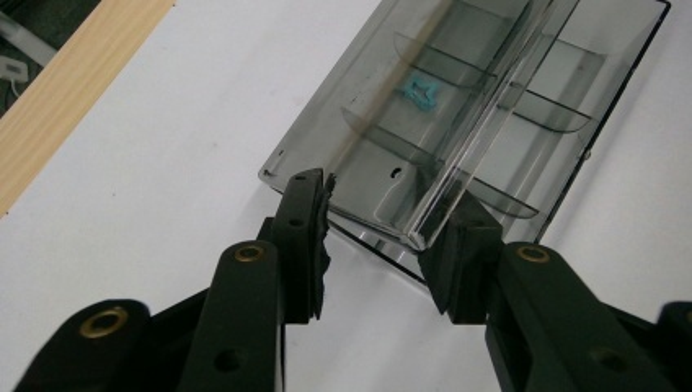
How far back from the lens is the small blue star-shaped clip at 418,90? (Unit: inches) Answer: About 9 in.
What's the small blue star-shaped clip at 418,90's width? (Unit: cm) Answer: Roughly 2 cm.
